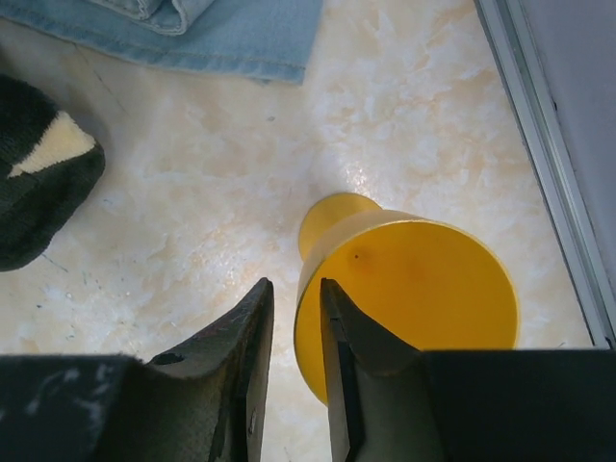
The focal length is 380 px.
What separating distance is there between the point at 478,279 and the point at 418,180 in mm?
154

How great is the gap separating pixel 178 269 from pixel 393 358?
25.4cm

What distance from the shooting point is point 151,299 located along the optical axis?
0.301m

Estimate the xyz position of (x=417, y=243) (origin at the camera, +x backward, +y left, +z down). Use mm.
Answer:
(-199, -58, 5)

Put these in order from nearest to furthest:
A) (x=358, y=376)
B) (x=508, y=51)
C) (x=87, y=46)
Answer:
(x=358, y=376) → (x=87, y=46) → (x=508, y=51)

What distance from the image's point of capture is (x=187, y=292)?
30.1 cm

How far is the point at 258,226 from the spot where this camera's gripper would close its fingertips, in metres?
0.152

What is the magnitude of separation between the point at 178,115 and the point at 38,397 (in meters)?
0.276

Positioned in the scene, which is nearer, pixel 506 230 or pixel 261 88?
pixel 261 88

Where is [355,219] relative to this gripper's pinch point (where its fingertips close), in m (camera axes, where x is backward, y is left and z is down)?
(-0.011, -0.024, -0.026)

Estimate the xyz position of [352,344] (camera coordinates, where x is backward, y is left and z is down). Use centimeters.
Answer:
(-8.4, -1.0, 2.5)

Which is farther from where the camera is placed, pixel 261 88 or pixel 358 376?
pixel 261 88

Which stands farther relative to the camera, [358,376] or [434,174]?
[434,174]

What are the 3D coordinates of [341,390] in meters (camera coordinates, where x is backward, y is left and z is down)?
(-0.085, -0.008, 0.035)

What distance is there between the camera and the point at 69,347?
0.305m

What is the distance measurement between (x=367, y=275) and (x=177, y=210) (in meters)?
0.153

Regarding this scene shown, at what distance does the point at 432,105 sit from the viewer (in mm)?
285

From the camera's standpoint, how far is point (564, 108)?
286 millimetres

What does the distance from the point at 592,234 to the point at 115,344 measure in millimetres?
406

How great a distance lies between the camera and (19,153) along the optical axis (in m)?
0.185

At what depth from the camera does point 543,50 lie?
0.275 metres

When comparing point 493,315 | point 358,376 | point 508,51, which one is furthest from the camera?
point 508,51

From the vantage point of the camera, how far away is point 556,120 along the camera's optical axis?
0.959 feet

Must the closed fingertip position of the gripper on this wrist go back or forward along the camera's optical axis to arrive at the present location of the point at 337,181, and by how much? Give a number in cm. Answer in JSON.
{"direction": "forward", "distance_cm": 14.3}

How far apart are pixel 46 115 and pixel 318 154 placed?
172mm

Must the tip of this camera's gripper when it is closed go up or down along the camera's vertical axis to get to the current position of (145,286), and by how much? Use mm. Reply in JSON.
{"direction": "down", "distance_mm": 21}

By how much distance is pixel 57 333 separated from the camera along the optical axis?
0.302 m
